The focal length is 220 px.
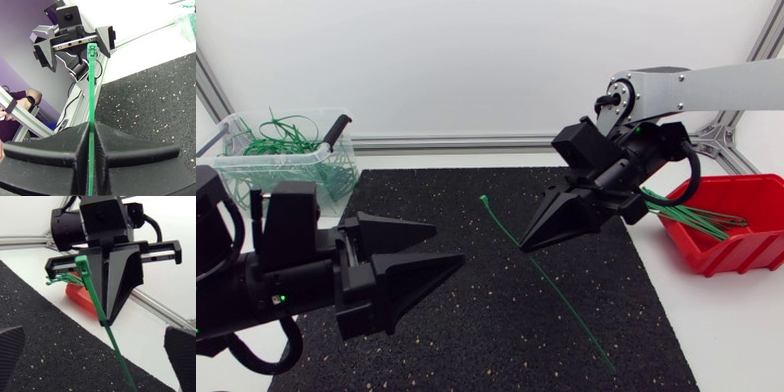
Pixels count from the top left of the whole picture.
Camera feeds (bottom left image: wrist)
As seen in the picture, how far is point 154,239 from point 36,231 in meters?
0.470

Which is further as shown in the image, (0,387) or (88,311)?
(88,311)

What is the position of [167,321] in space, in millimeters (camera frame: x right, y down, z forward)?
(256, 103, 796)

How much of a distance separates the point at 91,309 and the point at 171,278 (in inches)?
14.20

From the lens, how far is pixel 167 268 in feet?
2.607

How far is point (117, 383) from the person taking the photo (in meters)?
0.410

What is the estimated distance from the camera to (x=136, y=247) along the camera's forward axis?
23.7 centimetres

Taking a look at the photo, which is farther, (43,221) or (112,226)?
(43,221)

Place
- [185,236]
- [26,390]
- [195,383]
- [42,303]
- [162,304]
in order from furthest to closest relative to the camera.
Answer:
[162,304]
[185,236]
[42,303]
[26,390]
[195,383]

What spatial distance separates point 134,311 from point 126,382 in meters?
0.366

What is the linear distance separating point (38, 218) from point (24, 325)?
1.768ft

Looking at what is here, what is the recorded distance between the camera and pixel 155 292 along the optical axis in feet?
2.734

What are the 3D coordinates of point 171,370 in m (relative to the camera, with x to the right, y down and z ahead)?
(0.188, 0.199, 0.532)

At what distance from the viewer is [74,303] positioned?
0.628 metres

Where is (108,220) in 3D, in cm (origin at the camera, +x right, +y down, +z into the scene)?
(1.2, -8.2, 24.2)

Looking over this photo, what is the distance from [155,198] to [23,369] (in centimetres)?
71.2

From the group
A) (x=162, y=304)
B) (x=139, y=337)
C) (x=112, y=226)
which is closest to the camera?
(x=112, y=226)

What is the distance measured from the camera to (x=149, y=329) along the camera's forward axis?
68.8 centimetres

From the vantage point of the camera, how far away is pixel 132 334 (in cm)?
62.1

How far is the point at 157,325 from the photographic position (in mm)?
747

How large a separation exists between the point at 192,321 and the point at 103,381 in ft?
1.657

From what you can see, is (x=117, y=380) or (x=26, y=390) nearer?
(x=26, y=390)

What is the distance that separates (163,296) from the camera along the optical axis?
32.41 inches
